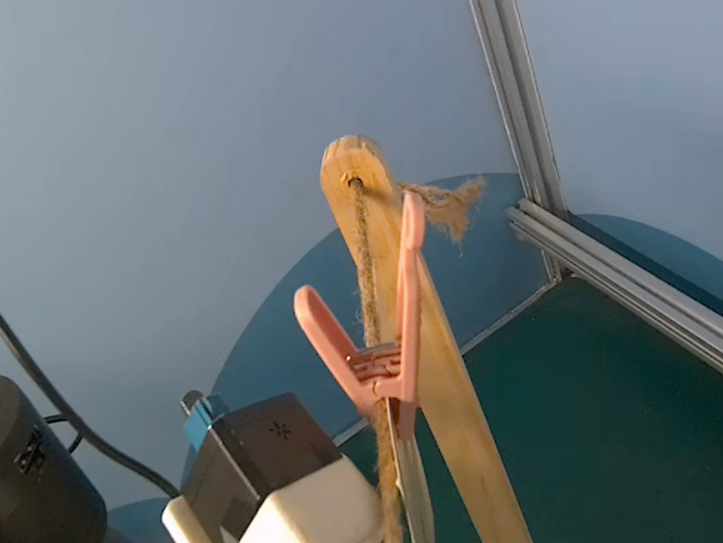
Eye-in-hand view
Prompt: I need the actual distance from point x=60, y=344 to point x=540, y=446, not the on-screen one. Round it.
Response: 48 cm

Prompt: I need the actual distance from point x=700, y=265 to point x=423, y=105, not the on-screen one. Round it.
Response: 31 cm

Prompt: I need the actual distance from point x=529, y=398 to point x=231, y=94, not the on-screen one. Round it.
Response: 42 cm

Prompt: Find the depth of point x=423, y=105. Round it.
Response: 70 cm

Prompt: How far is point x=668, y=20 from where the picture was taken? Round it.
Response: 51 cm

